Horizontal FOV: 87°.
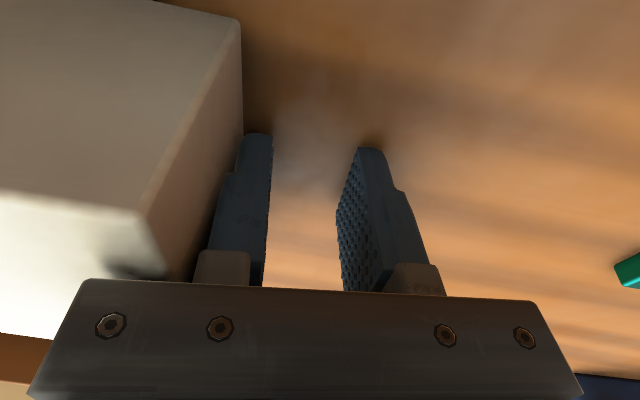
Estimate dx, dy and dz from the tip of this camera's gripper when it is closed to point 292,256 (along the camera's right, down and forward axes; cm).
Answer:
(-1.1, 4.1, 6.6)

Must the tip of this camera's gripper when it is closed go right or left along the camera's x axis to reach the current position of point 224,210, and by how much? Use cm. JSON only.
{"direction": "left", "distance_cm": 2.0}

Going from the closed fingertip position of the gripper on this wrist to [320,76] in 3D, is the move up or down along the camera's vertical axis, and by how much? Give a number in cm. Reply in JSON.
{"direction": "up", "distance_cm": 2.9}

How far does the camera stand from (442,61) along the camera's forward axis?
93 millimetres

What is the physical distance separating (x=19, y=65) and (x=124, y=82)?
0.019m

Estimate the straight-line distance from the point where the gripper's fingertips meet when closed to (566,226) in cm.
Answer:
11.7

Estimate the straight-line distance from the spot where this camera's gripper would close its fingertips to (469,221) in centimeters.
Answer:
7.8

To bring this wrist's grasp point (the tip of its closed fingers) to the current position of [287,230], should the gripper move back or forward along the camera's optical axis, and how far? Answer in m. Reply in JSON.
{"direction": "forward", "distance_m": 0.043}

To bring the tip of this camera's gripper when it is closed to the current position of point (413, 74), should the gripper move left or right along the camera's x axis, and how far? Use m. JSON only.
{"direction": "right", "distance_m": 0.032}

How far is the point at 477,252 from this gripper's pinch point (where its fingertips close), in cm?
10.2

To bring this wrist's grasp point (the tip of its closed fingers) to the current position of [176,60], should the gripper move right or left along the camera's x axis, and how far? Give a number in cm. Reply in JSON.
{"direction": "left", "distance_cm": 2.7}

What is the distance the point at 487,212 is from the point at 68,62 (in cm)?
15.0

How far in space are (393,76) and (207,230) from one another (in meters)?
0.069

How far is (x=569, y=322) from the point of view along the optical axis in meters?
0.237

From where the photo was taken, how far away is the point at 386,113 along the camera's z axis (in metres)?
0.109

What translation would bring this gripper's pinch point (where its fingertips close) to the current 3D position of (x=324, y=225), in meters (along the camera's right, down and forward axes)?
(0.007, 0.021, 0.036)

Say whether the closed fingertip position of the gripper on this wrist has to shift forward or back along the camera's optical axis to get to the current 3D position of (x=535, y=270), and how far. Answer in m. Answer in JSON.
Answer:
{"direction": "forward", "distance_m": 0.051}

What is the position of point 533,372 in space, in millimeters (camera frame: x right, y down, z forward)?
(41, 33, 64)

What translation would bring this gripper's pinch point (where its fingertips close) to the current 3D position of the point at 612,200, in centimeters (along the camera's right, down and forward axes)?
(12.0, 0.8, 0.1)

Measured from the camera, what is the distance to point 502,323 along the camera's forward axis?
0.071m
